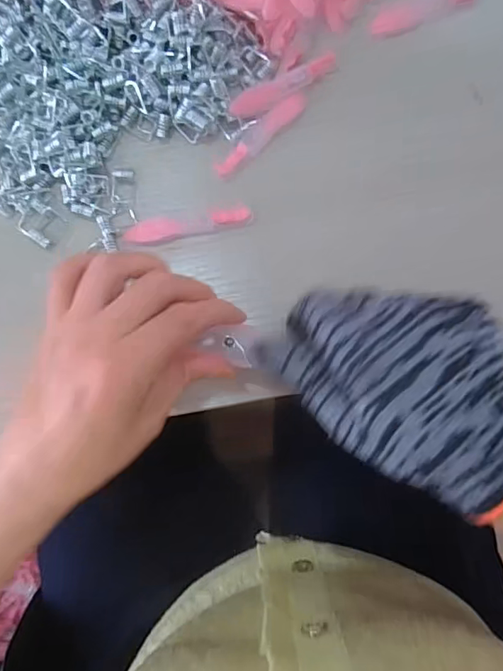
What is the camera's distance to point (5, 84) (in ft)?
1.02

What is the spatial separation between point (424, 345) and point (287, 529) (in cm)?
37.2

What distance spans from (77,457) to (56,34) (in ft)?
0.85

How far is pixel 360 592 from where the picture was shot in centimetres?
31.0

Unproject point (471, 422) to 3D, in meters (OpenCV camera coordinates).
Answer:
(0.094, 0.037, 0.213)

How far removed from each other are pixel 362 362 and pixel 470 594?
33.7cm

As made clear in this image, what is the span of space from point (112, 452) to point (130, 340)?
0.195ft

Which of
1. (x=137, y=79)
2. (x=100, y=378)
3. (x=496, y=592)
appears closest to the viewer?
(x=100, y=378)

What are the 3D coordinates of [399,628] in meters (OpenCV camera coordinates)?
(0.074, 0.146, 0.249)

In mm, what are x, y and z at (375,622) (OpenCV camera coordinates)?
(65, 151, 263)

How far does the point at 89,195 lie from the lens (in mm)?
309

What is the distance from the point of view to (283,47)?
0.31 metres

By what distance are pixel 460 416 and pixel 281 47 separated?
0.25 m

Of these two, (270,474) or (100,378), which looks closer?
(100,378)

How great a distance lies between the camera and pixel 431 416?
21.4 cm

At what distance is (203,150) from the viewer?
0.32m

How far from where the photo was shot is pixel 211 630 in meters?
0.31

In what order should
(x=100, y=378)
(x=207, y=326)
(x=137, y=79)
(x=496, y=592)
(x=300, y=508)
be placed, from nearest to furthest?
(x=100, y=378), (x=207, y=326), (x=137, y=79), (x=496, y=592), (x=300, y=508)

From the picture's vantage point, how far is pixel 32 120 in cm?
30.9

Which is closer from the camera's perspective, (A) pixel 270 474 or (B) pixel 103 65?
(B) pixel 103 65

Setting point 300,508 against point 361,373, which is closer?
point 361,373

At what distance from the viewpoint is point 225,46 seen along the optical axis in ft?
1.03
